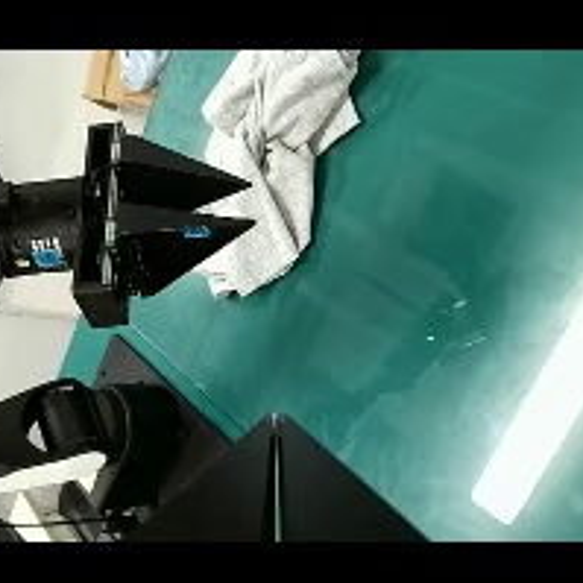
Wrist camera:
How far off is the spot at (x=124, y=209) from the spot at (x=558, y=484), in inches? 14.0 in
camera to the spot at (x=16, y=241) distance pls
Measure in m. 0.406 m
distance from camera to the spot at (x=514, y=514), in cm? 50.1 cm
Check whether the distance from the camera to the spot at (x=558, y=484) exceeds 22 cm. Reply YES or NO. YES
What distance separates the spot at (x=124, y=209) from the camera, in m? 0.388 m
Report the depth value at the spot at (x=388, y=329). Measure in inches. 23.2 in
